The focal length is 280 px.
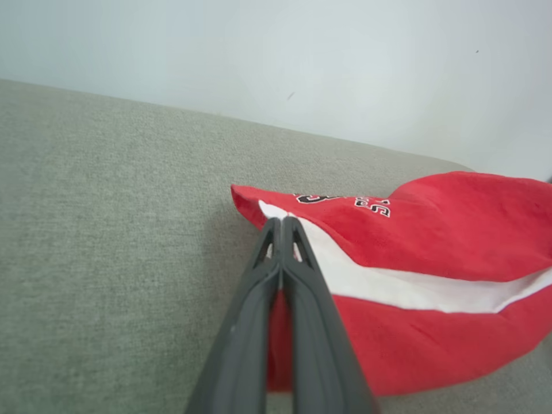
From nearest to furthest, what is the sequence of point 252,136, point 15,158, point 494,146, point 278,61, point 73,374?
point 73,374, point 15,158, point 252,136, point 278,61, point 494,146

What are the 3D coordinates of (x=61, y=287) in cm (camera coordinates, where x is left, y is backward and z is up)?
(9.5, -11.9, -3.6)

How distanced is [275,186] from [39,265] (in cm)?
17.0

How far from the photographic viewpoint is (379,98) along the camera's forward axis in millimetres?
594

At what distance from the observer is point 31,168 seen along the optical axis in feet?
0.531

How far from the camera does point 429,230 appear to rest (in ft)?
0.651

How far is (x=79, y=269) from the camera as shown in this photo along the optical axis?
12.8cm

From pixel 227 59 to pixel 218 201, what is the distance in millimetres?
338

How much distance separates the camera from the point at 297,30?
0.462 m

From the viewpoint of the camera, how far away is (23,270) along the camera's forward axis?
0.388 feet

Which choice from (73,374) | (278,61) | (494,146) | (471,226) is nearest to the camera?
(73,374)

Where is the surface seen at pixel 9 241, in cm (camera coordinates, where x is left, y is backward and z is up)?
(12.5, -12.5, -1.6)

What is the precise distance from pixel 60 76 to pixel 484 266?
1.742 feet

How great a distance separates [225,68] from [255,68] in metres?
0.050

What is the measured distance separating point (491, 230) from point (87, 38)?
51.0 centimetres

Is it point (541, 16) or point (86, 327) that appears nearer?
point (86, 327)

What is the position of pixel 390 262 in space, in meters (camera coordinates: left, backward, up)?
(-0.073, -0.177, -0.036)

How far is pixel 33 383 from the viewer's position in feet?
0.304

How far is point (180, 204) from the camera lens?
185mm

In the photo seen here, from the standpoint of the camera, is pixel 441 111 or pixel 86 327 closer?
pixel 86 327

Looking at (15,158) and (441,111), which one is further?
(441,111)

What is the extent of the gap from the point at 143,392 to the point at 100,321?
0.035m

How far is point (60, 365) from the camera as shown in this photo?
0.100 meters
